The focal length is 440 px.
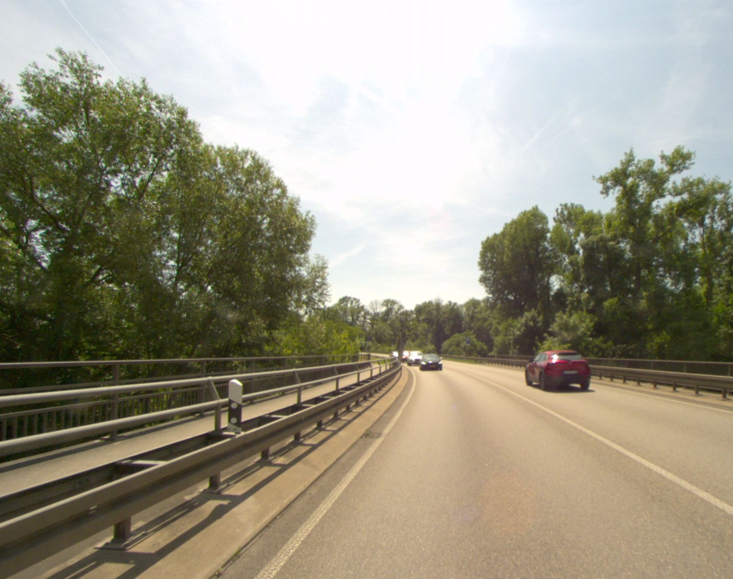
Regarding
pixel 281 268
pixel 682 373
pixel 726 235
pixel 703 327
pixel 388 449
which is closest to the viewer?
pixel 388 449

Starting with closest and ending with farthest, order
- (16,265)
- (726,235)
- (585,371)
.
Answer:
(585,371)
(16,265)
(726,235)

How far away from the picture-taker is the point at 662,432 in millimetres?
7511

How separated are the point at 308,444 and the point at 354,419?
2.95 metres

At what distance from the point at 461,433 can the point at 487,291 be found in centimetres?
7068

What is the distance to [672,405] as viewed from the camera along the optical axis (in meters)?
10.9

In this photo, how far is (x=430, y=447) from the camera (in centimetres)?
749

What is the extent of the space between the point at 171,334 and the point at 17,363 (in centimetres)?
1005

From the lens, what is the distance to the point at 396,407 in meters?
13.6

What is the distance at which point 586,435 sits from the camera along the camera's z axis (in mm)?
7814

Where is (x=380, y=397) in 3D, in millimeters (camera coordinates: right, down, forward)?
(606, 3866, 15780)

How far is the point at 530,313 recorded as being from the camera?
5873cm

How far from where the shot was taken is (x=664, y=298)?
4725cm

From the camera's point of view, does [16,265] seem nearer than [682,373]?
No

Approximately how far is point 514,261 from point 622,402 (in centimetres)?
5984

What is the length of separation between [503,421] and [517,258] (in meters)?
62.5

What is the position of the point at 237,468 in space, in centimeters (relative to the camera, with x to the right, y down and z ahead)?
(-130, 186, 472)

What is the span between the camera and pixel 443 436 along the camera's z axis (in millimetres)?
8646

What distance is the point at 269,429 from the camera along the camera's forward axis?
6185 millimetres

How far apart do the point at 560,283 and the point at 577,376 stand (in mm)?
66893

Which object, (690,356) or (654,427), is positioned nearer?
(654,427)

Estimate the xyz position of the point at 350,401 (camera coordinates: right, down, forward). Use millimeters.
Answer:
(-292, 2448, 9691)

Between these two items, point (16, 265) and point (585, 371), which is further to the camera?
point (16, 265)
